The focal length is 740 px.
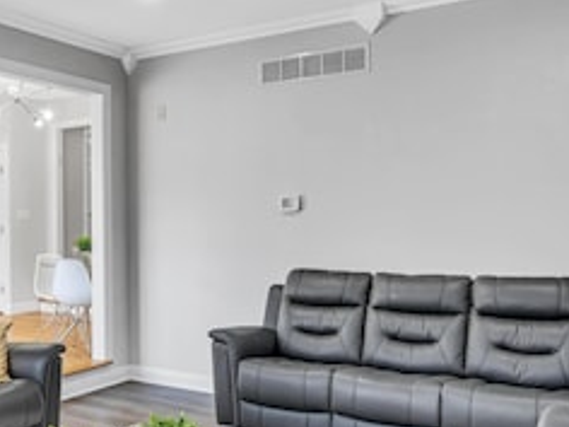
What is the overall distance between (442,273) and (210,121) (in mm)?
1994

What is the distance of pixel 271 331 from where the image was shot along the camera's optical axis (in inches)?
192

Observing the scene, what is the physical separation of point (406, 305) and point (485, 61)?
1561mm

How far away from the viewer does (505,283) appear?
15.0ft

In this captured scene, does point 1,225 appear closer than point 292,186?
No

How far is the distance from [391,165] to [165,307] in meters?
2.06

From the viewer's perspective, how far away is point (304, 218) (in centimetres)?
542

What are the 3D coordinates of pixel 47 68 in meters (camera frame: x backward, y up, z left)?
(-5.13, 1.04, 1.71)

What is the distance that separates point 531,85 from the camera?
485 centimetres

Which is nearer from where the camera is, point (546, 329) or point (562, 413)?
point (562, 413)

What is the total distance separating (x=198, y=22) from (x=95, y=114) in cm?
116

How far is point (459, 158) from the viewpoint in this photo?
5020 millimetres

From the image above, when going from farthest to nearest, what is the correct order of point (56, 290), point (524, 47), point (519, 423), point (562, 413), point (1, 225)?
1. point (1, 225)
2. point (56, 290)
3. point (524, 47)
4. point (519, 423)
5. point (562, 413)

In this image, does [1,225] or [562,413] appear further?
[1,225]

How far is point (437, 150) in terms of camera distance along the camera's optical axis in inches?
200

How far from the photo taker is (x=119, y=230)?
5.91 meters

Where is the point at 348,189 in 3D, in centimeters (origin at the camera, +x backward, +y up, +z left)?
(-529, 16, -39)

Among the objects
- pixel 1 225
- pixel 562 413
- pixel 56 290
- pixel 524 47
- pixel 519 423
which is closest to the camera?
pixel 562 413

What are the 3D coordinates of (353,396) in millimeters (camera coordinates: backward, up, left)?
(-4312, -1017, -343)

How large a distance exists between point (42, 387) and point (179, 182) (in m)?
2.42

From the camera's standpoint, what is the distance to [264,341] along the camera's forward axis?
4797mm

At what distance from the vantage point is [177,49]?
584 centimetres

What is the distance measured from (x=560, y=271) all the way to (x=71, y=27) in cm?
353
